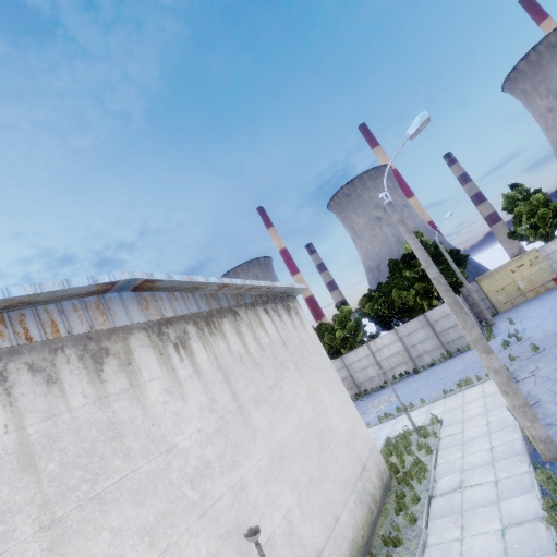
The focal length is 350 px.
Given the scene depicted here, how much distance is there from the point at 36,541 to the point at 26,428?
1.48 meters

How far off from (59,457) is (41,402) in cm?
89

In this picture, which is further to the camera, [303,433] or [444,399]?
[444,399]

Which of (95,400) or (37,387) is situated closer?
(37,387)

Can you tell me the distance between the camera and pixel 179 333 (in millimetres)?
8829

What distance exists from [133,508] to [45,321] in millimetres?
3581

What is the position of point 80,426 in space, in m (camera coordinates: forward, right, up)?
(6.05, -3.29, -2.47)

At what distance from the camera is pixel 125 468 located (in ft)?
20.5

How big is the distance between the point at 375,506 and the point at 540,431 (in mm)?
5552

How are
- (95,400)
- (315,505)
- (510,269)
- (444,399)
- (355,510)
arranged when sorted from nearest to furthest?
1. (95,400)
2. (315,505)
3. (355,510)
4. (444,399)
5. (510,269)

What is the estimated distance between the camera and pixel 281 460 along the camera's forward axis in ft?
30.3

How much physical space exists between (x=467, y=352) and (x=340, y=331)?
1127 cm

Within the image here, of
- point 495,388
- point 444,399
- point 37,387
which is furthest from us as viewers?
point 444,399

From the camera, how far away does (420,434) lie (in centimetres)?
1541

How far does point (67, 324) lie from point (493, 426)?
1419 cm

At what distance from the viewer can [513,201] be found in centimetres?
4368

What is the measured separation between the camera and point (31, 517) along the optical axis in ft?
16.5

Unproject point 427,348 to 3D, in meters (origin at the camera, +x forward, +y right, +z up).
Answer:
(28.08, 12.25, -5.71)

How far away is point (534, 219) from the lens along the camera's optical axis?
38.9m

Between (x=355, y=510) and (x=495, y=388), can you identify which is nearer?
(x=355, y=510)

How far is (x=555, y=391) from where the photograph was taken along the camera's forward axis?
500 inches

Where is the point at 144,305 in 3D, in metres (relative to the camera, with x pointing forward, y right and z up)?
(8.44, -3.15, -0.65)

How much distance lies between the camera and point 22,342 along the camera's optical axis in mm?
6052
